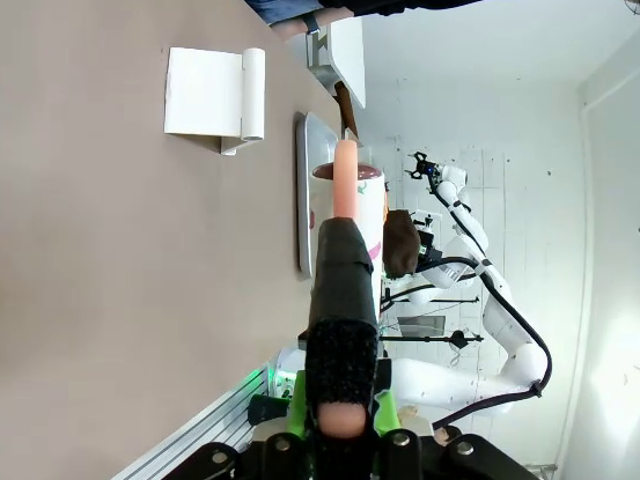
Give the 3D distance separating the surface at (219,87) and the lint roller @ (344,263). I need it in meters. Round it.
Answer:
0.4
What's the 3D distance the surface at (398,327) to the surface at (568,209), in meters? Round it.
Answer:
1.9
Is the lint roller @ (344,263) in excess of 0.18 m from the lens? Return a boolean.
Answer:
False
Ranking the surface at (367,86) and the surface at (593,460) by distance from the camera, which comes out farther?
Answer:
surface at (367,86)
